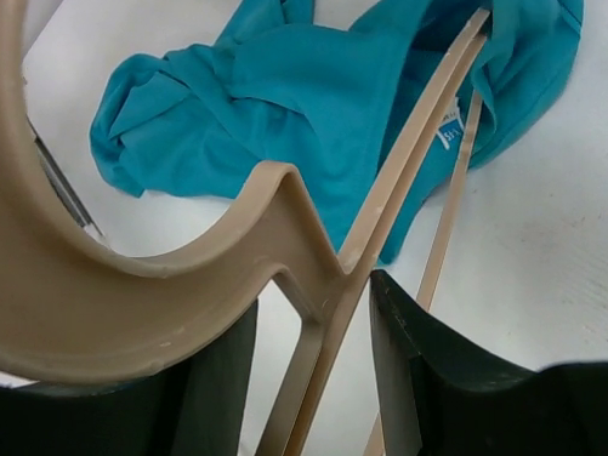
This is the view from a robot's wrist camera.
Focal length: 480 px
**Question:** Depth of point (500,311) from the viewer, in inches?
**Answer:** About 10.7in.

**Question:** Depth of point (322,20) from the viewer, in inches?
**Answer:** About 16.3in.

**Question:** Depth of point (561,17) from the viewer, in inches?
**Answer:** About 10.1in.

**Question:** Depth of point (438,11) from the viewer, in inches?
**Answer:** About 11.3in.

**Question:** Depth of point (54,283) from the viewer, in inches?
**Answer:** About 2.3in.

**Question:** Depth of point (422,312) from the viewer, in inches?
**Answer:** About 4.1in.

